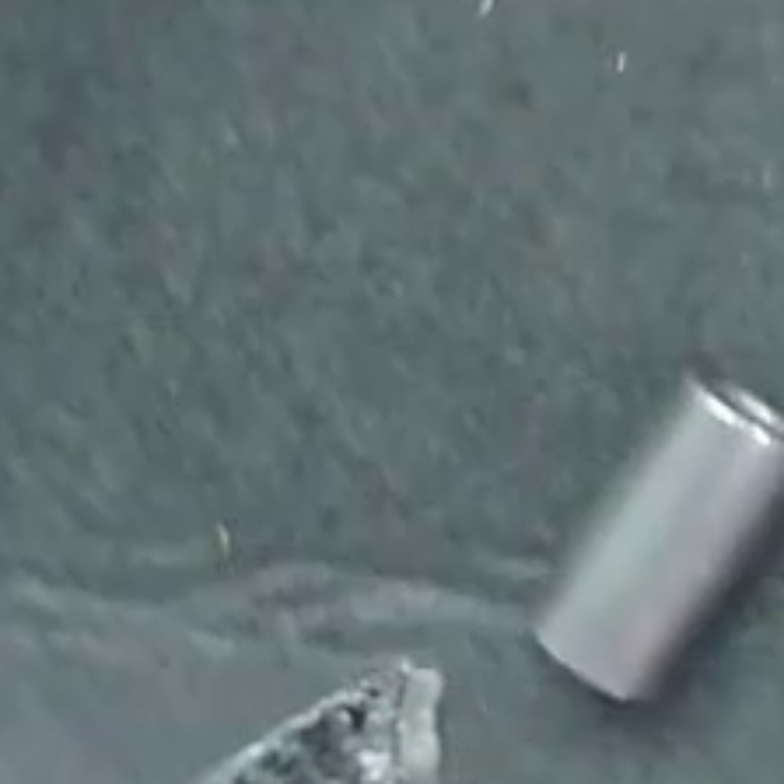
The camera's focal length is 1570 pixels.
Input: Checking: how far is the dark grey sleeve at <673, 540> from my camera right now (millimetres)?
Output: That's 176 mm.
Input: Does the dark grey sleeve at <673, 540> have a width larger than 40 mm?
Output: no
